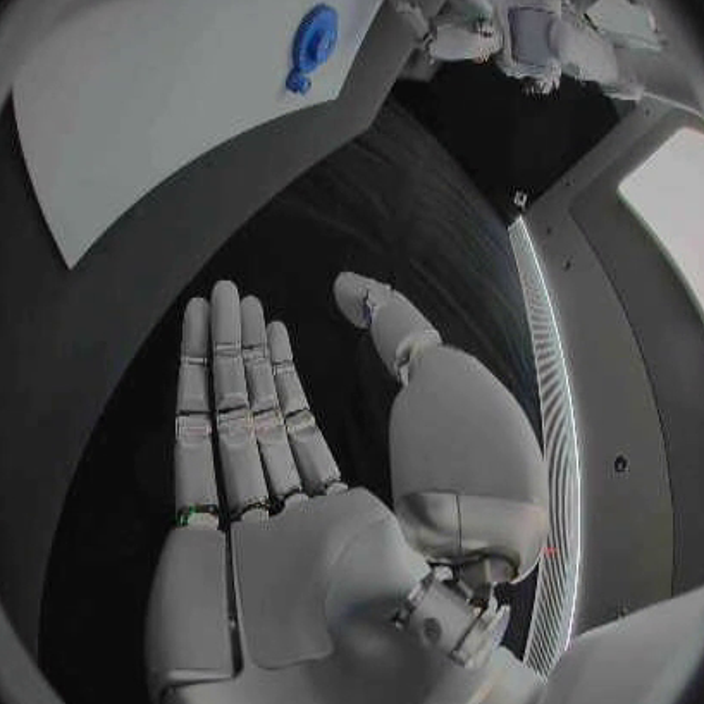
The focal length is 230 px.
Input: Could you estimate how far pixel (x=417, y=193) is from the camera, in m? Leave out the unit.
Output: 1.324
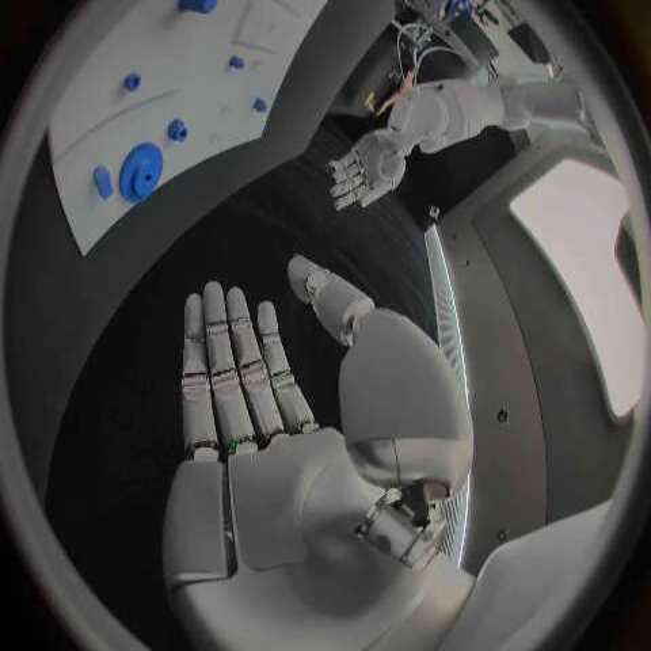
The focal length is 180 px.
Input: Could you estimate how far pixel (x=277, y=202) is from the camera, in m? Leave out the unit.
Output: 0.905
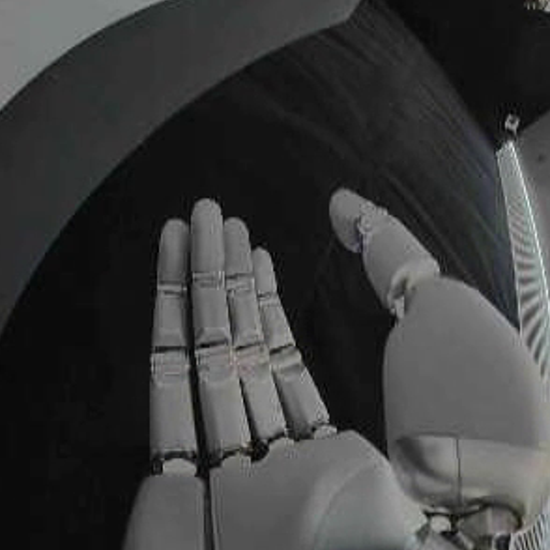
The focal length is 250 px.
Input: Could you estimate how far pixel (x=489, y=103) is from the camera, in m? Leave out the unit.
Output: 1.915
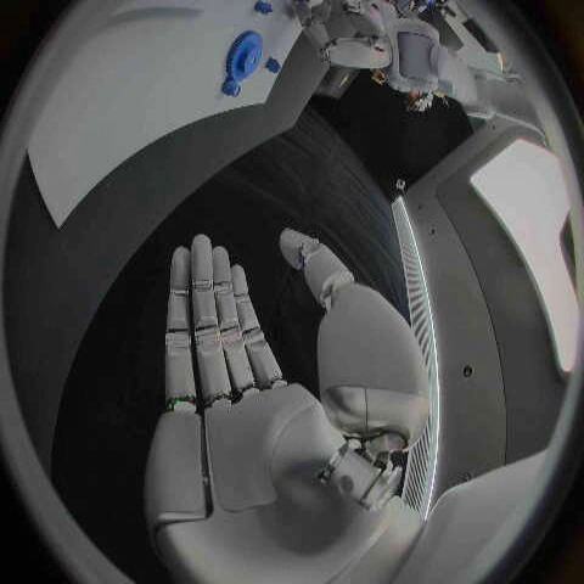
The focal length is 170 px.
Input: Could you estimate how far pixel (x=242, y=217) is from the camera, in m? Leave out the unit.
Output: 0.670
